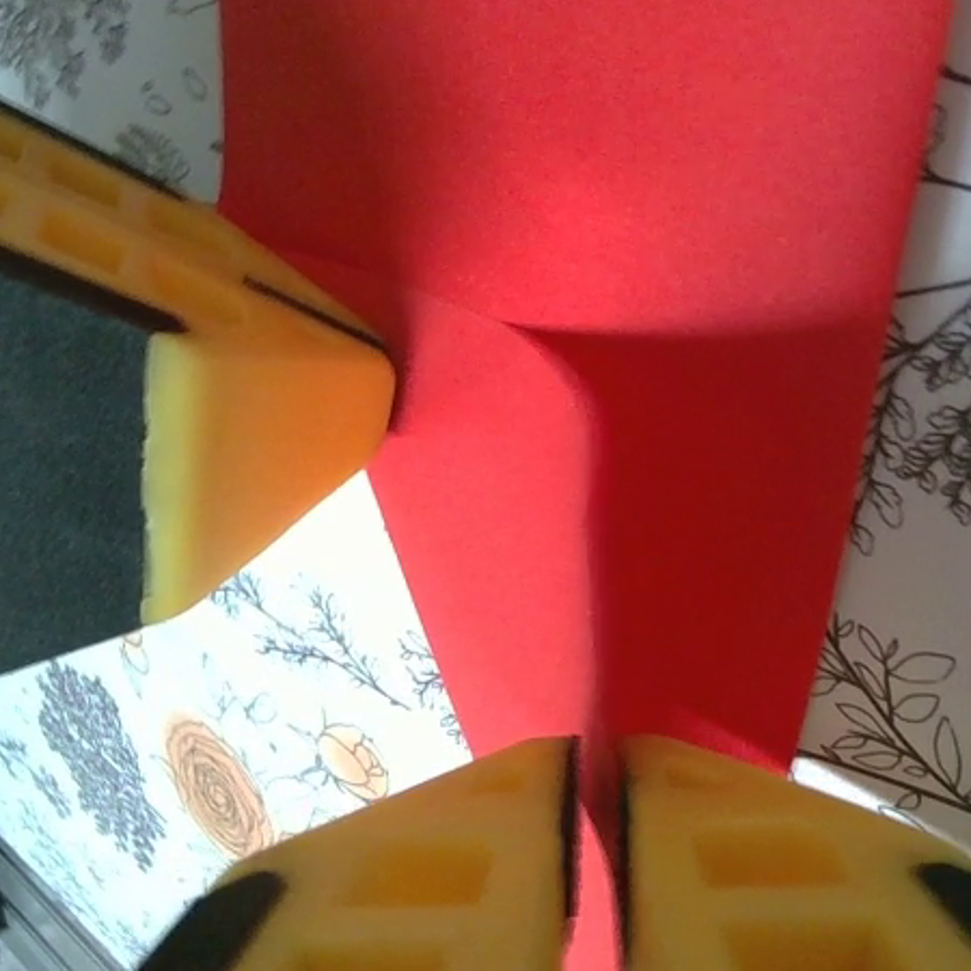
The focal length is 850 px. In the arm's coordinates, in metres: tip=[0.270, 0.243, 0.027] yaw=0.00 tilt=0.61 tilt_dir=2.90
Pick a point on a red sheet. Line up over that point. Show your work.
Red sheet: at (598, 195)
Spot straight below the gripper: (657, 710)
Error right in the picture ≈ -0.007 m
Error up in the picture ≈ 0.061 m
Picture right, in the arm's axes = (cos(yaw), sin(yaw)) = (cos(0.00), sin(0.00)) = (1.000, 0.000)
Picture up, in the arm's axes = (-sin(yaw), cos(yaw)) = (0.000, 1.000)
Move = error right × picture right + error up × picture up = -0.007 × (1.000, 0.000) + 0.061 × (0.000, 1.000) = (-0.007, 0.061) m
Target = tip + move = (0.270, 0.243) + (-0.007, 0.061) = (0.263, 0.304) m
Distance to move = √((-0.007)² + 0.061²) = 0.061 m
Lined up before moving (within 0.02 m)? 0.061 ≥ 0.02, so no
